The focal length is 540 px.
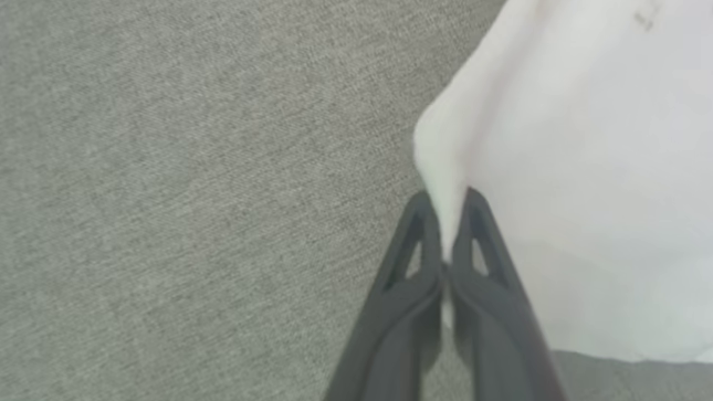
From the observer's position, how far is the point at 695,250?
13.5 cm

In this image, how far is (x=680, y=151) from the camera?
0.134 m

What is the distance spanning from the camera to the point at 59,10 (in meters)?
0.199

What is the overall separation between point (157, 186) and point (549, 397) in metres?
0.148

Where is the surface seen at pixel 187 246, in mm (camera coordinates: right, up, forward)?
(-49, -14, 176)

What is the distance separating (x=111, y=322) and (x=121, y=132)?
58 millimetres

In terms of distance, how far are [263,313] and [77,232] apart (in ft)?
0.211

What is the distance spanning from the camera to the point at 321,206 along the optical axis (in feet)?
0.553

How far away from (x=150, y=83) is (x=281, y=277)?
7.6 cm

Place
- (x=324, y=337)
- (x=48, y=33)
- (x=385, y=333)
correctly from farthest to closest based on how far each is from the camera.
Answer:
1. (x=48, y=33)
2. (x=324, y=337)
3. (x=385, y=333)

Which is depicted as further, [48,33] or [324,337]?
[48,33]

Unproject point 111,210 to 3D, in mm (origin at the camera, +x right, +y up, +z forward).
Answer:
(-74, -3, 183)

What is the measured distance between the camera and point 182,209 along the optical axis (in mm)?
178

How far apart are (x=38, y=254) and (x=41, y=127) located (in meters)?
0.041

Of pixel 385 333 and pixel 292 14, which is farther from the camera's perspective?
pixel 292 14

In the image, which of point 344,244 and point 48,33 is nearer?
point 344,244

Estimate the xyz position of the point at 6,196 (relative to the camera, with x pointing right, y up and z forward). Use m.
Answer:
(-0.109, 0.002, 0.192)

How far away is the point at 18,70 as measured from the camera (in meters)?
0.199

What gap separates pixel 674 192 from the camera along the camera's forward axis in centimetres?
13.3

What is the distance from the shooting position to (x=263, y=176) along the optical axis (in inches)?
6.83

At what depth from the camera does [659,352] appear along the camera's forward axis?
142 mm

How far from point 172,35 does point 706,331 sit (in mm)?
189

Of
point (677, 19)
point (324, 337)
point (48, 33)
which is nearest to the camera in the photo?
point (677, 19)
